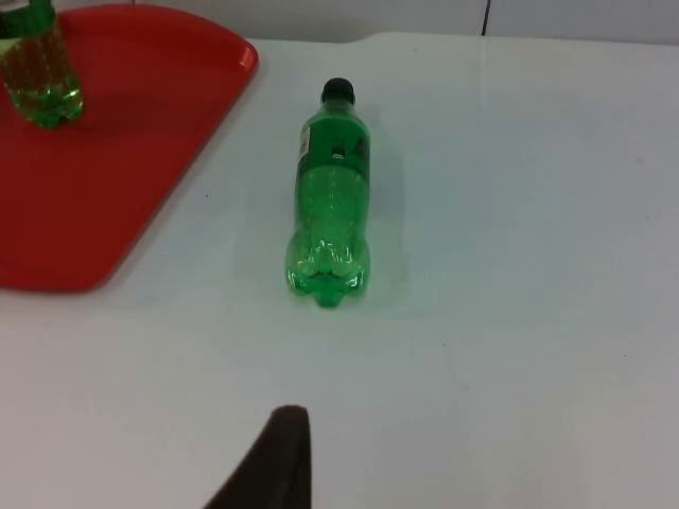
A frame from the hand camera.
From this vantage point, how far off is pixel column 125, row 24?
71.1 centimeters
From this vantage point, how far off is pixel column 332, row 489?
39.4 centimeters
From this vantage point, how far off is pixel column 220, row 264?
51.2 centimeters
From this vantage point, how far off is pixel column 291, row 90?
66.1 centimeters
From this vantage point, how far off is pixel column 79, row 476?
40.2 centimeters
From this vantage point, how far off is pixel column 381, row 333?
46.8 centimeters
